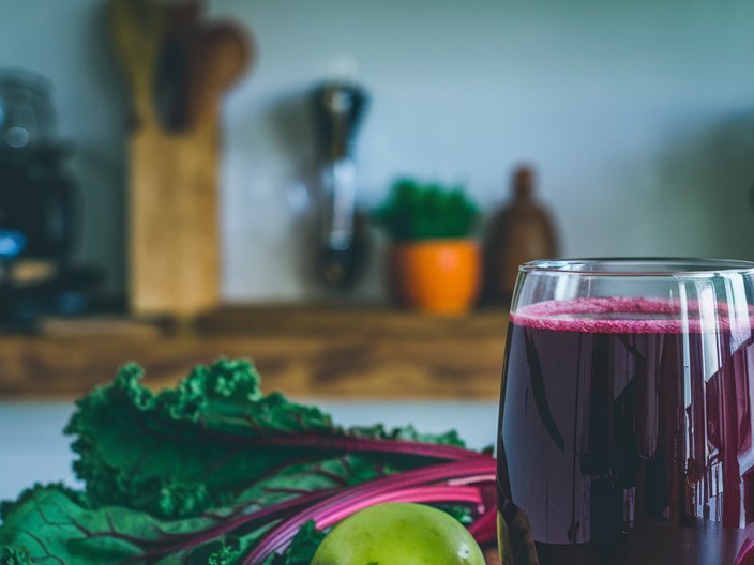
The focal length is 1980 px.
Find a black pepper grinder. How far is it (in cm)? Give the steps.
Location: (341, 184)
Opposite edges: (337, 80), (341, 291)
Apparent size = √((341 - 337)² + (291 - 80)²) = 211 px
Physical size ≈ 18.0 cm
Distance = focal length · physical size / apparent size = 1980 · 18.0 / 211 = 168.9 cm
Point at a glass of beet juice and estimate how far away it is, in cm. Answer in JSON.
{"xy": [644, 471], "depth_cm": 56.3}
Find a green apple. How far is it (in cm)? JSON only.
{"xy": [405, 563], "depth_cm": 61.3}
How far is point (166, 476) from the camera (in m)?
0.690
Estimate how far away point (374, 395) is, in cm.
146.4
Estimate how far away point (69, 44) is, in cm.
170.6
